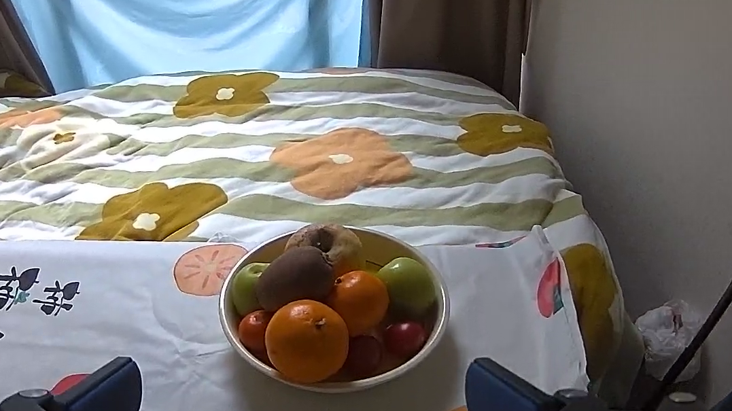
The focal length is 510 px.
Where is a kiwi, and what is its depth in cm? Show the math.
Location: (302, 274)
Edge pixels: (256, 286), (331, 268)
Size in pixels = √((331 − 256)² + (286 − 268)²) = 77 px
Physical size ≈ 6.2 cm
Distance from the camera = focal length × physical size / size in pixels = 510 × 6.2 / 77 = 41.1 cm
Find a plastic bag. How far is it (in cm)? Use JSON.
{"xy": [668, 326], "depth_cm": 73.3}
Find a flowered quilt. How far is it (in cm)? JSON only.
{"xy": [423, 157], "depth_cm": 105.8}
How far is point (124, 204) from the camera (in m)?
0.98
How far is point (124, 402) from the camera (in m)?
0.12
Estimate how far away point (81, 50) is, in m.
1.68
